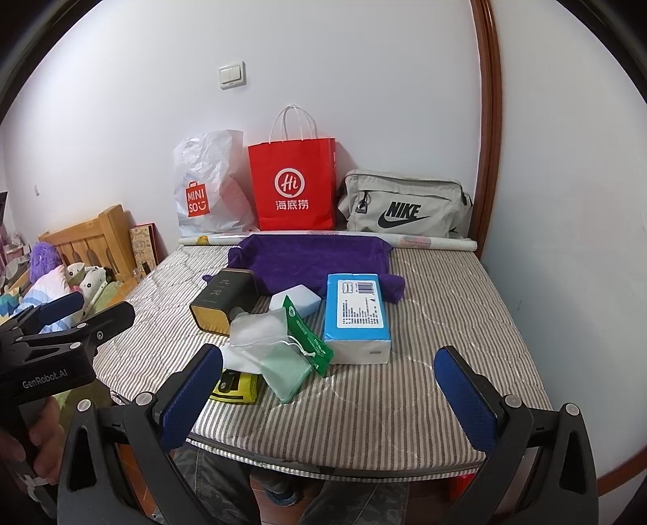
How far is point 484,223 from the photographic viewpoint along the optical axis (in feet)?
2.345

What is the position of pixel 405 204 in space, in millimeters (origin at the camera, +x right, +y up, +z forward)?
(204, 187, 622)

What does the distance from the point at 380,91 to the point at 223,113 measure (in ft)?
1.634

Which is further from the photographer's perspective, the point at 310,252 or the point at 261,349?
the point at 310,252

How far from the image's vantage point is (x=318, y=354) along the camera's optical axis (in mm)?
325

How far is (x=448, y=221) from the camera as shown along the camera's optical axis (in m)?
0.636

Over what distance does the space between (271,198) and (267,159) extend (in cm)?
11.7

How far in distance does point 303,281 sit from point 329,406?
9.50 inches

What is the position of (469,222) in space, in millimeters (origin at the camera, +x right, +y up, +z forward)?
(498, 184, 768)

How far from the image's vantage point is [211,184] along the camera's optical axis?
0.611 meters

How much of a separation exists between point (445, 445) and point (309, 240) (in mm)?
543

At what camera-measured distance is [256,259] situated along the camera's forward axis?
61.0 cm

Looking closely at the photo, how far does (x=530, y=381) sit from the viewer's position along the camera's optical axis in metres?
0.276

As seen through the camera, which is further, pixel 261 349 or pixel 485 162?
pixel 485 162

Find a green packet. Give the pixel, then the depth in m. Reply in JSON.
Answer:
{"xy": [309, 333], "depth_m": 0.339}

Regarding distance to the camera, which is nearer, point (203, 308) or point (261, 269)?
point (203, 308)

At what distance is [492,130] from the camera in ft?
1.798

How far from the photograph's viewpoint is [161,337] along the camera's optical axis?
0.387 metres

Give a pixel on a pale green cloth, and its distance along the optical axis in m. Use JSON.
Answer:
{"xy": [284, 366], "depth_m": 0.311}
